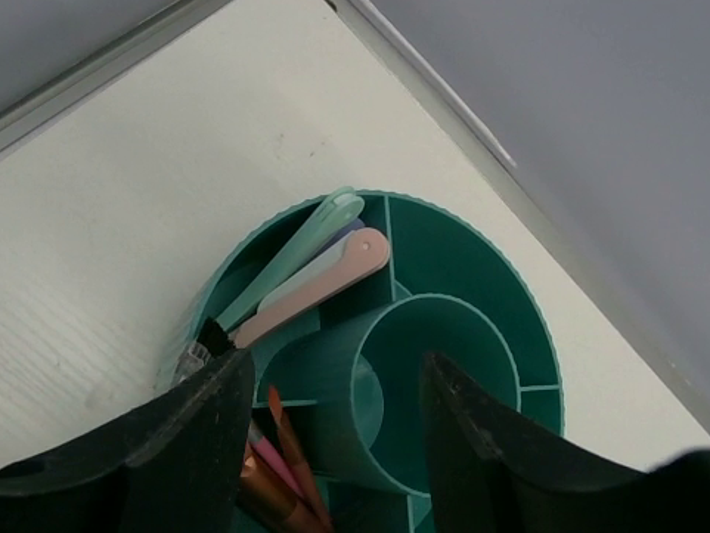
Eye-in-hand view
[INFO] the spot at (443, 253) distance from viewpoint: 24 cm
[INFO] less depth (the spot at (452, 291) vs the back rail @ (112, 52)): the spot at (452, 291)
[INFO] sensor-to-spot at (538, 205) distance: 40 cm
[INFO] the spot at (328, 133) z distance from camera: 32 cm
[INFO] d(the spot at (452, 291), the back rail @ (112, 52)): 21 cm
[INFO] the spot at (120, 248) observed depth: 26 cm
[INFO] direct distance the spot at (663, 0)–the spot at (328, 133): 18 cm
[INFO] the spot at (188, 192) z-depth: 28 cm
